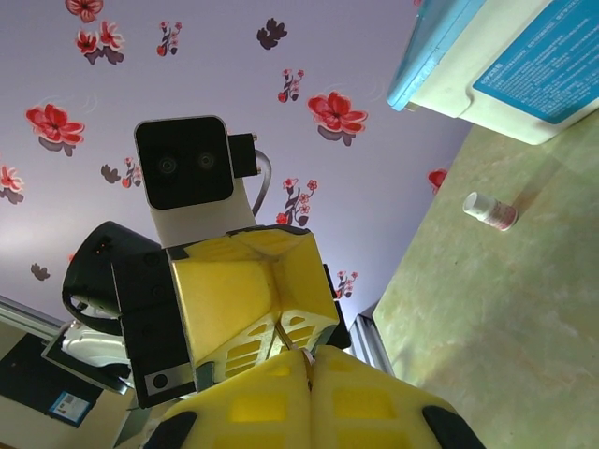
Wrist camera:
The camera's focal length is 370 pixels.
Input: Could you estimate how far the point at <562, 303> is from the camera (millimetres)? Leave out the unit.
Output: 296
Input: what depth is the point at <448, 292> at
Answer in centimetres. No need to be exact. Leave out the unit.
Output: 47
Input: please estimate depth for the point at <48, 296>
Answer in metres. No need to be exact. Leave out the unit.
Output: 0.80
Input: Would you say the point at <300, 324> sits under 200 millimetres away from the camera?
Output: yes
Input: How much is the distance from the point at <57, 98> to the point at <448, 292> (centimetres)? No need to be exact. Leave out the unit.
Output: 80
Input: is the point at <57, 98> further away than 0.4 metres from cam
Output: yes
